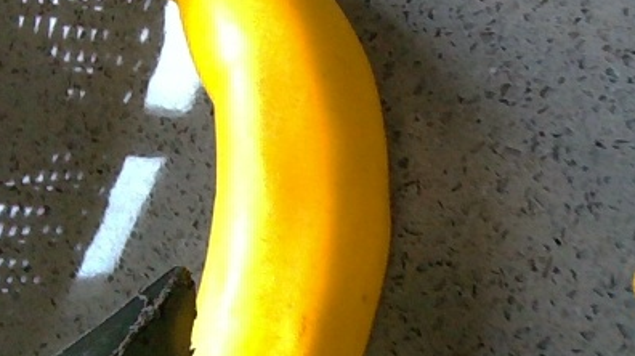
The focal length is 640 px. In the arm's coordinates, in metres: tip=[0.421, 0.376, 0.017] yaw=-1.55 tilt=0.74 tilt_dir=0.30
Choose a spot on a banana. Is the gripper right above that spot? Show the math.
Banana: at (299, 242)
Spot straight below the gripper: (493, 279)
Error right in the picture ≈ -0.034 m
Error up in the picture ≈ 0.008 m
Picture right, in the arm's axes = (cos(yaw), sin(yaw)) = (cos(-1.55), sin(-1.55)) = (0.021, -1.000)
Picture up, in the arm's axes = (-sin(yaw), cos(yaw)) = (1.000, 0.021)
Move = error right × picture right + error up × picture up = -0.034 × (0.021, -1.000) + 0.008 × (1.000, 0.021) = (0.007, 0.034) m
Goal = tip + move = (0.421, 0.376) + (0.007, 0.034) = (0.428, 0.410) m
Length of the move = √(0.007² + 0.034²) = 0.035 m
Lined up (within 0.02 m)? 0.035 ≥ 0.02, so no
